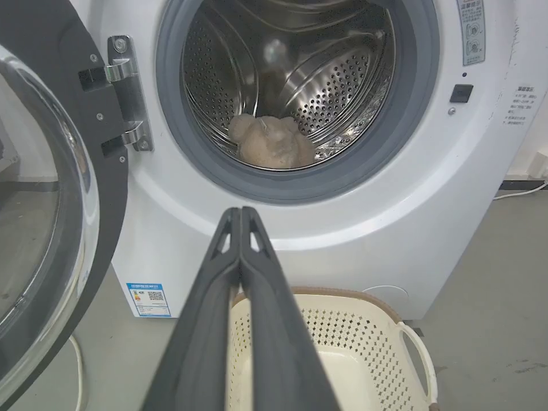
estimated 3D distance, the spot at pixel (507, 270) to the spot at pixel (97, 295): 1047 millimetres
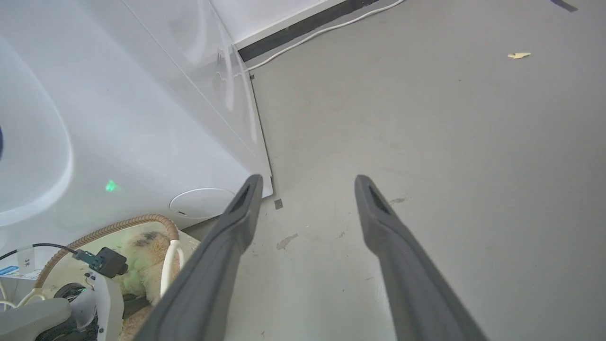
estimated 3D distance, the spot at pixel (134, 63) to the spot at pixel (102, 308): 313 millimetres
